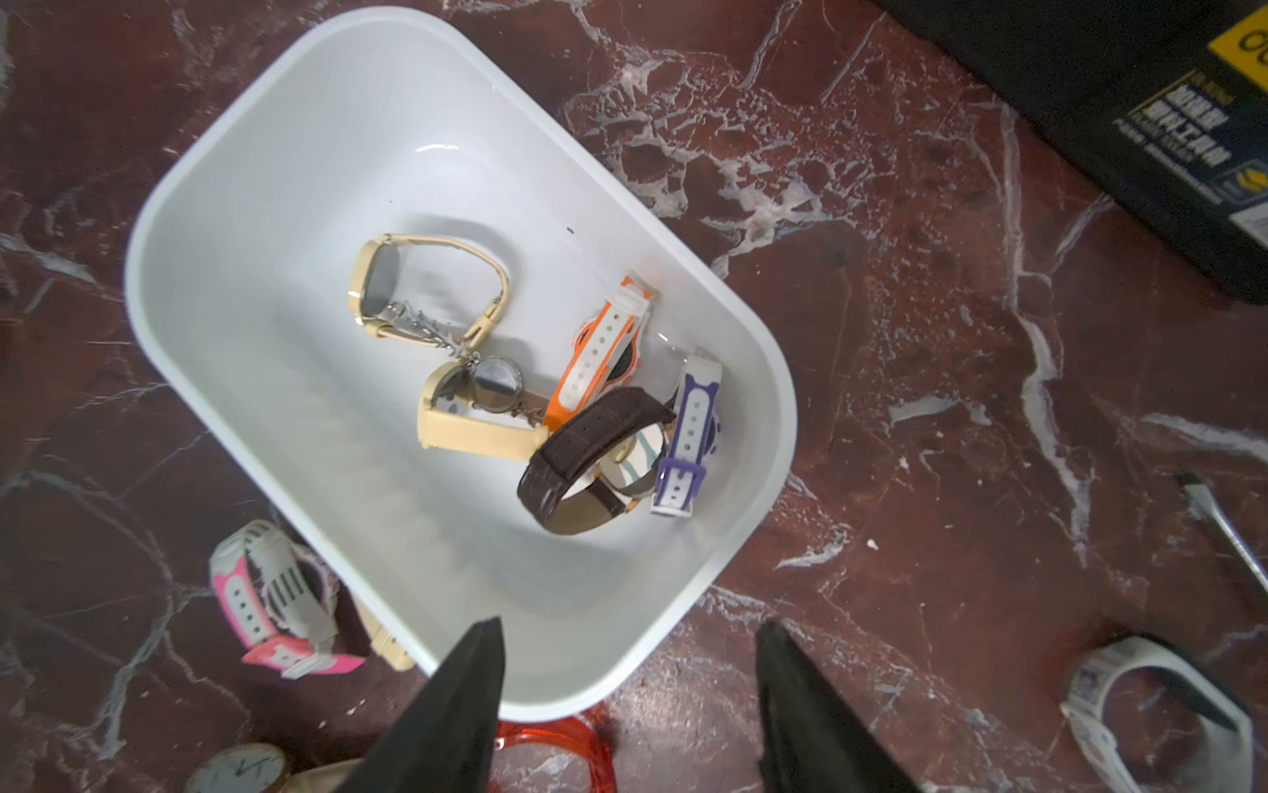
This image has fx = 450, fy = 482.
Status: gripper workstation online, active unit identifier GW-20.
[request] How long do you think the shallow white tub at 206,178 is? Roughly is fine.
[reply] 0.25 m
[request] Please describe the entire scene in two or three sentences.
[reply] A white tub with rounded corners rests on a dark red, white-veined marbled surface and contains several watches with straps in colours such as cream, orange, purple and dark brown. Further watches, including a pink and white one, lie outside the tub. A black item with a printed label is at the upper right, and two blurred dark gripper fingers extend into view from the bottom.
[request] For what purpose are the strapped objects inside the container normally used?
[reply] Telling the time
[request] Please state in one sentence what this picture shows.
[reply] The picture shows a white plastic tub holding several wristwatches on a reddish-brown marbled surface, with more watches lying around it and two dark gripper fingers at the lower edge.
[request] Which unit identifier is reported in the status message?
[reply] GW-20
[request] From this photo, how wide is the shallow white tub at 206,178? Roughly is fine.
[reply] 0.16 m
